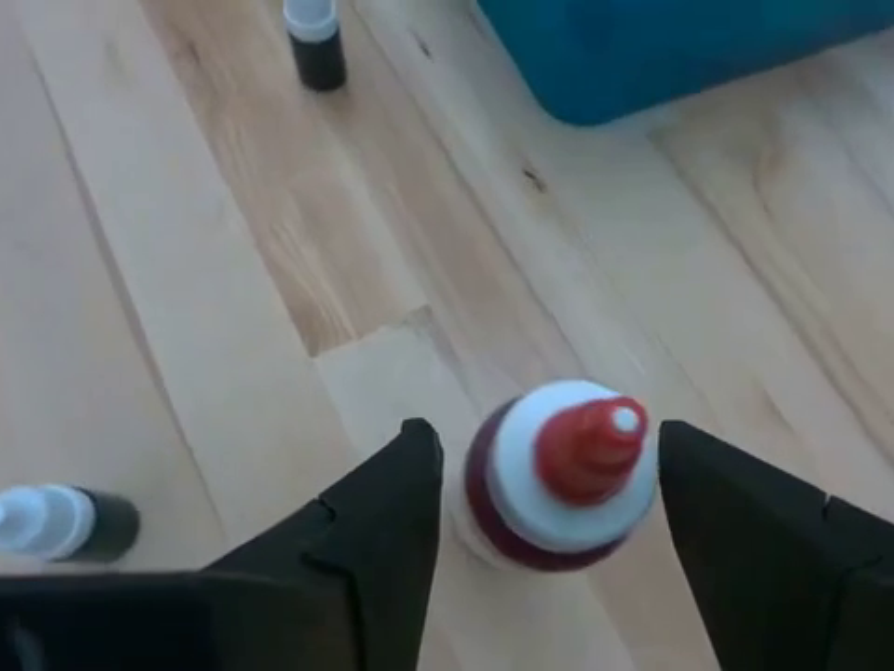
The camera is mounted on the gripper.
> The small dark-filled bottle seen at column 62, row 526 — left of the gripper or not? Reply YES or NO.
YES
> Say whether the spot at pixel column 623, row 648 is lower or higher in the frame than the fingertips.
lower
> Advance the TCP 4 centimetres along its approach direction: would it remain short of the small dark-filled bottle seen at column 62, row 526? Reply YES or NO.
NO
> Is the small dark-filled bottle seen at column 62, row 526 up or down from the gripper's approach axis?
down
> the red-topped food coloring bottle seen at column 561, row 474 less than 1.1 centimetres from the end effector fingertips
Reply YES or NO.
NO
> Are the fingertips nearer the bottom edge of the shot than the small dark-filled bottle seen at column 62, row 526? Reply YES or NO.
NO
